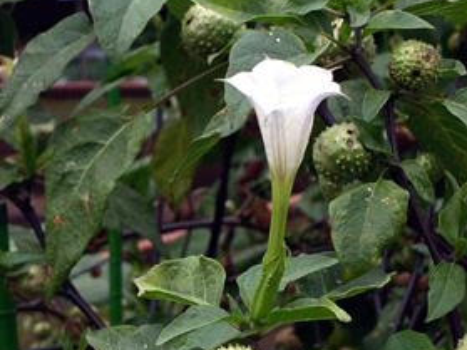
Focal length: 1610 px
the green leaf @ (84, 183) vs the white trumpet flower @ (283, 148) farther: The green leaf.
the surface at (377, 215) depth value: 77.6 centimeters.
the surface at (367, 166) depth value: 81.3 centimeters.
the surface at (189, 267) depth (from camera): 77.2 centimeters.
